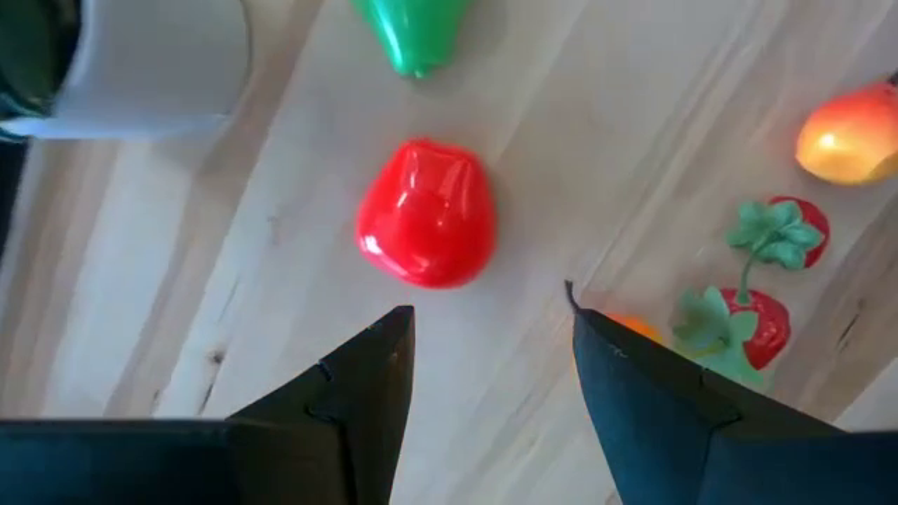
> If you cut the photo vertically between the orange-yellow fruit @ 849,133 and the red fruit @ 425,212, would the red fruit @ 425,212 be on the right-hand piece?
no
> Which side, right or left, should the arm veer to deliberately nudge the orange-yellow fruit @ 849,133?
right
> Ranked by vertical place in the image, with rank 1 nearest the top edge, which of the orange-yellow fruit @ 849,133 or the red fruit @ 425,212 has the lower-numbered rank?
the orange-yellow fruit
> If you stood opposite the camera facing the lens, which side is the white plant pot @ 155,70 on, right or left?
right
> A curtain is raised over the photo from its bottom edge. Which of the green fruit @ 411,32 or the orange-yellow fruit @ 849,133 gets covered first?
the orange-yellow fruit
